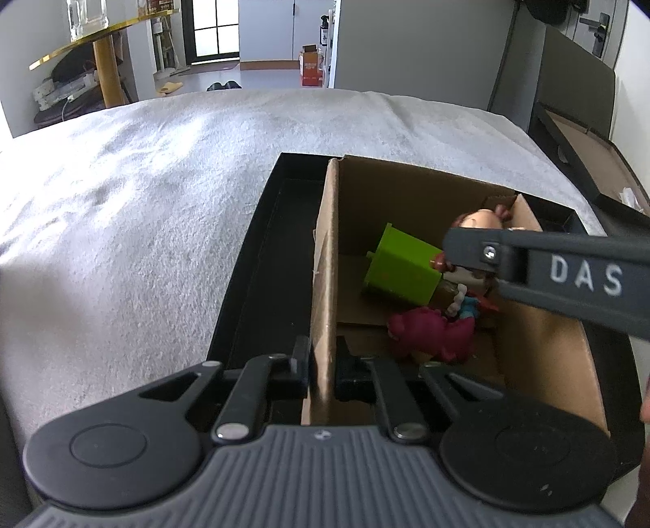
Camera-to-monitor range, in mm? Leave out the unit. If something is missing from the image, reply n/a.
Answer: n/a
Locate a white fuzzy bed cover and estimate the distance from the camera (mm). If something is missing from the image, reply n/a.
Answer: (x=141, y=228), 260 mm
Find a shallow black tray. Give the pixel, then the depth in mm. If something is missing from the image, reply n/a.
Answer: (x=259, y=260), 233 mm
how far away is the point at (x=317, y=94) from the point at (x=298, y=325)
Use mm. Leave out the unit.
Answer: 505
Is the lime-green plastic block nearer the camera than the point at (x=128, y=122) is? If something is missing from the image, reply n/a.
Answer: Yes
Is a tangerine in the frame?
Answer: No
